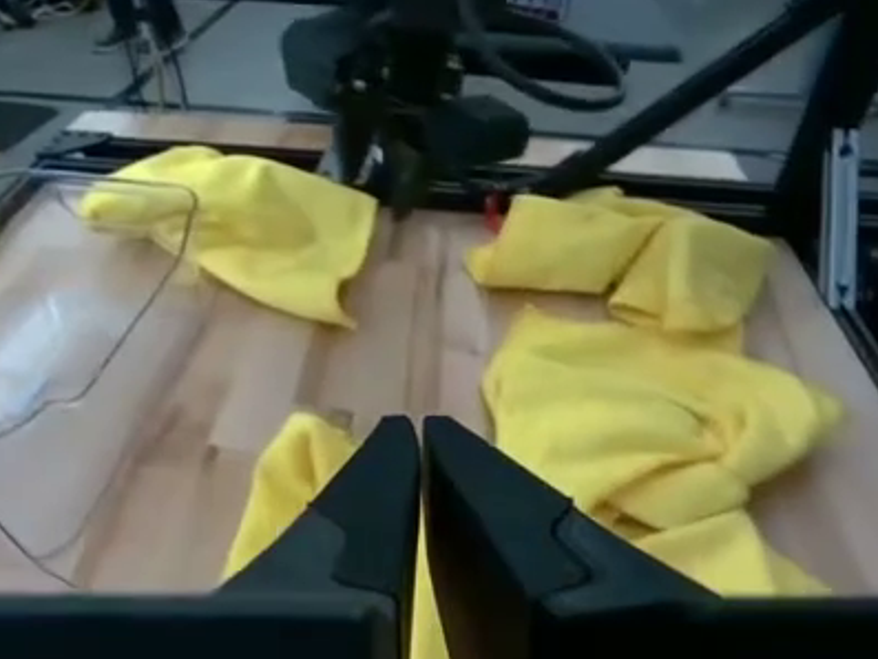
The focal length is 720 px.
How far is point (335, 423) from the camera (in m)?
0.474
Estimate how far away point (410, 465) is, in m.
0.086
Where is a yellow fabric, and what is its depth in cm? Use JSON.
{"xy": [281, 237], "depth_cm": 62.0}
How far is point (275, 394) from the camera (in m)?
0.494
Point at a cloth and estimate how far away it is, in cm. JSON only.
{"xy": [596, 244], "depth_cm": 57.0}
